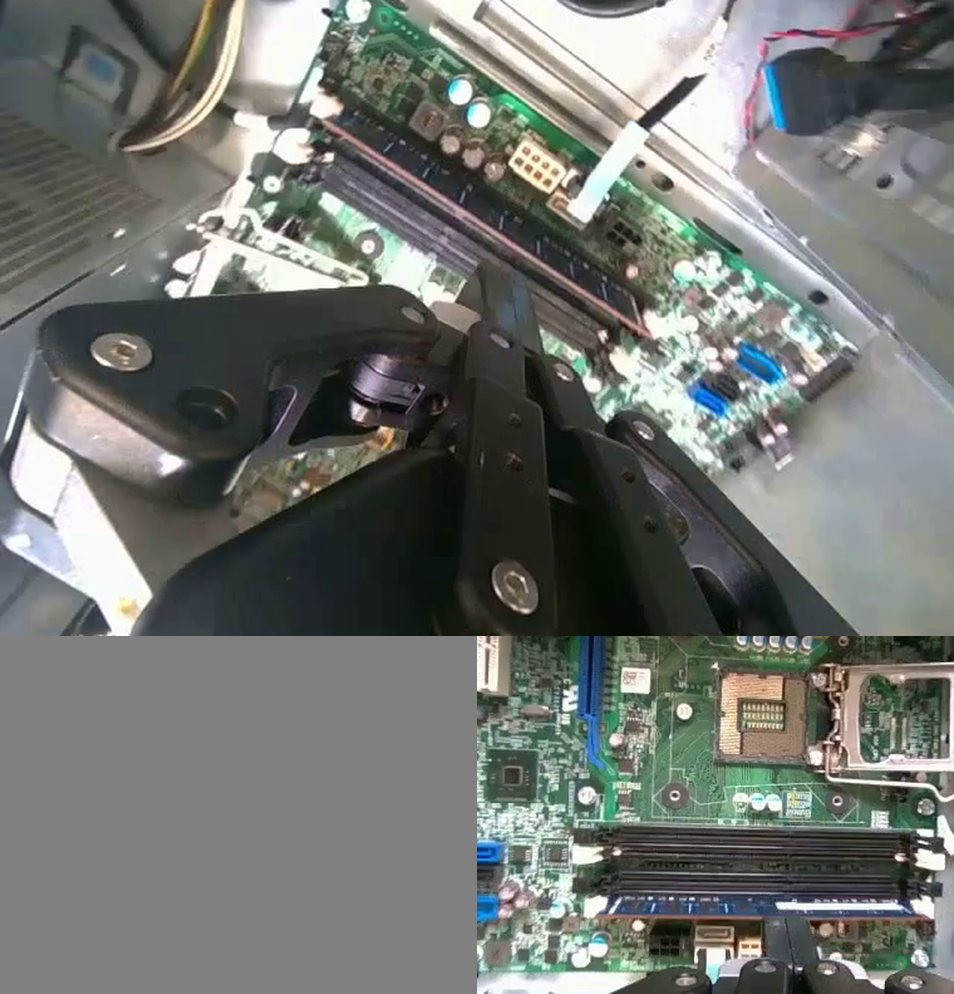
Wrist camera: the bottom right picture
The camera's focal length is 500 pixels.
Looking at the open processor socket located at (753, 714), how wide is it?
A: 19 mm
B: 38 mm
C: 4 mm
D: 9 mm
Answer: B
